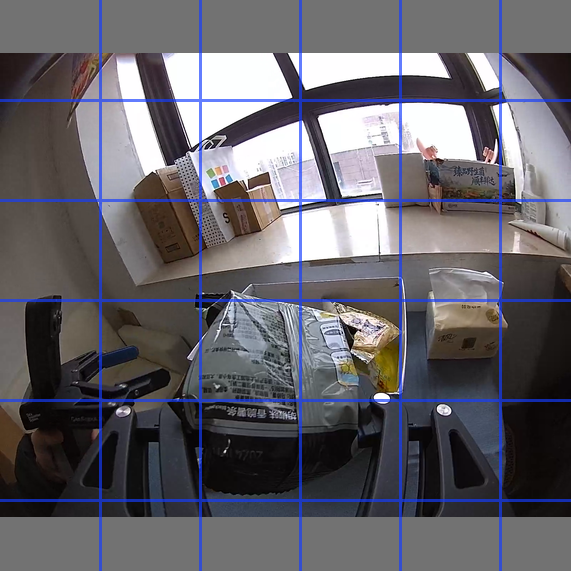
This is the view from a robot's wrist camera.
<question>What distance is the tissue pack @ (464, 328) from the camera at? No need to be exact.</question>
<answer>approximately 9 in</answer>
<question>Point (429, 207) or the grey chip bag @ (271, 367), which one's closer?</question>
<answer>the grey chip bag @ (271, 367)</answer>
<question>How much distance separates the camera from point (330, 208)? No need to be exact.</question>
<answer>approximately 32 in</answer>
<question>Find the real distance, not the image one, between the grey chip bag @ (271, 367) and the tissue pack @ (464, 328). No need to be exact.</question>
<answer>approximately 12 in</answer>
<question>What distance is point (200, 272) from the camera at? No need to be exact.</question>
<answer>approximately 24 in</answer>
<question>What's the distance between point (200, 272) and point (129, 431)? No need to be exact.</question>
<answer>approximately 23 in</answer>
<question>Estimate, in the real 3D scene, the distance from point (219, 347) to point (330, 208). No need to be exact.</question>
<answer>approximately 33 in</answer>
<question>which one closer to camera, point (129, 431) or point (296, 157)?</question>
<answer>point (129, 431)</answer>
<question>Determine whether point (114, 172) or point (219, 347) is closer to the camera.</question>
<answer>point (219, 347)</answer>
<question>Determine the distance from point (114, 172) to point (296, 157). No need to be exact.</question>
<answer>approximately 32 in</answer>
